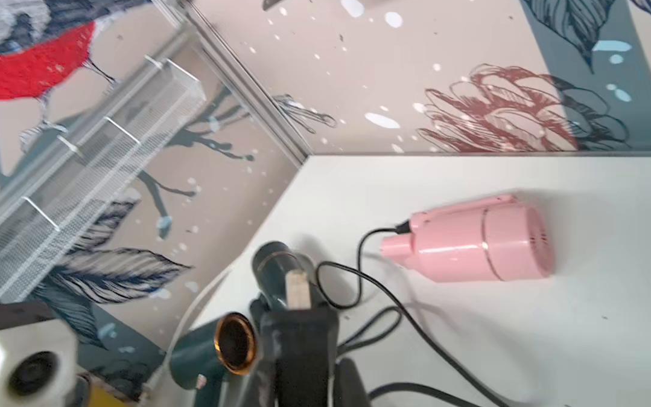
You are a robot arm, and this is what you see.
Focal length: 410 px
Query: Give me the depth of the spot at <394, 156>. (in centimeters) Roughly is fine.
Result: roughly 68cm
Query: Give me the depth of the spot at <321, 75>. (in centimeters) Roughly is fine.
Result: roughly 68cm
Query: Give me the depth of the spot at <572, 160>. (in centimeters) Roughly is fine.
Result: roughly 47cm
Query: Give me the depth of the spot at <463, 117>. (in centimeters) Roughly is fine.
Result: roughly 57cm
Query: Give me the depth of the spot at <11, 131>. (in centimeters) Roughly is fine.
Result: roughly 61cm
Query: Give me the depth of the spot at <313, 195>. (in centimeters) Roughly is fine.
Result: roughly 76cm
